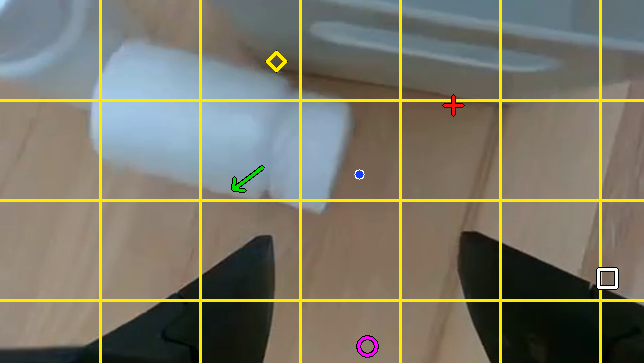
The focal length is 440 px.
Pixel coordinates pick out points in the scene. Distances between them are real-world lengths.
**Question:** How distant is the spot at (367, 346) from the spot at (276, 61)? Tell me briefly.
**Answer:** Estimated: 106 mm.

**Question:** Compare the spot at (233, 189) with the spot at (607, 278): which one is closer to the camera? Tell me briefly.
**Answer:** Closer: the spot at (233, 189)

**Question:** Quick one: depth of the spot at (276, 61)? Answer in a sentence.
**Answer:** It's about 150 mm away.

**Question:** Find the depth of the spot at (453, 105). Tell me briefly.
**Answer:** About 164 mm from the camera.

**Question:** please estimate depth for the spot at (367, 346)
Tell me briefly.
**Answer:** Roughly 160 mm.

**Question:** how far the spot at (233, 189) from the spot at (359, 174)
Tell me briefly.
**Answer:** Roughly 51 mm in a straight line.

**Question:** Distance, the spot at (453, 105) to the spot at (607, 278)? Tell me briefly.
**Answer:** Approximately 87 mm.

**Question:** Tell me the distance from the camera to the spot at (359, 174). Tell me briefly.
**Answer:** Roughly 162 mm.

